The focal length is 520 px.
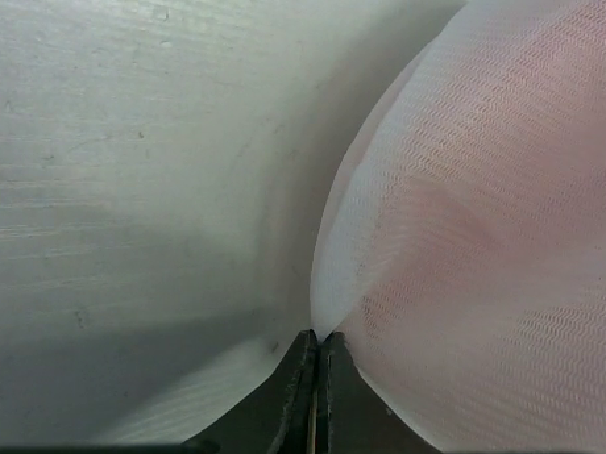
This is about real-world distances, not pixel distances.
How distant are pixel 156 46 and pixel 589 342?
12.8 centimetres

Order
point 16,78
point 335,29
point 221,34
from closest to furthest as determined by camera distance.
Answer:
1. point 16,78
2. point 221,34
3. point 335,29

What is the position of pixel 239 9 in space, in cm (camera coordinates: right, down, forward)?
(-1.5, -5.2, 12.7)

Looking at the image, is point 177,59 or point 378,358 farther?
point 378,358

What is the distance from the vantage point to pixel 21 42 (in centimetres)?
10.2

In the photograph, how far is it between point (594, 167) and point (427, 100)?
5.7 centimetres

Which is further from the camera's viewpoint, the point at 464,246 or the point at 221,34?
the point at 464,246

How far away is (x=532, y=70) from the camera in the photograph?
148 millimetres

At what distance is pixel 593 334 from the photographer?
12.6cm

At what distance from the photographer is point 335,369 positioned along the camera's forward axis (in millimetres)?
110

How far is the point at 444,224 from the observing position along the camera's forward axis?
0.493ft

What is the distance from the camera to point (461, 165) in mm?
148

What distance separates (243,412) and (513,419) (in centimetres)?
8.2

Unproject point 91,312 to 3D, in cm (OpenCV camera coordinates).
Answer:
(-4.9, 2.0, 12.3)

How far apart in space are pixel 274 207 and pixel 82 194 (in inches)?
2.01

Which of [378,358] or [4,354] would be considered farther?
[378,358]

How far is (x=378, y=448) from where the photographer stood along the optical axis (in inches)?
2.75

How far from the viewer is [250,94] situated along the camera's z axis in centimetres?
13.4

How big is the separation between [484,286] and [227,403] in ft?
0.282

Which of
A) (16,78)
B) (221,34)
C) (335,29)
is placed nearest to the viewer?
(16,78)

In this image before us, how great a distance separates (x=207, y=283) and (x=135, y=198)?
1.23 inches

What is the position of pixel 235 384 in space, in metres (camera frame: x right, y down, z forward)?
(-0.020, 0.048, 0.156)

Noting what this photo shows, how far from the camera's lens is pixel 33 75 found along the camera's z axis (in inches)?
4.10
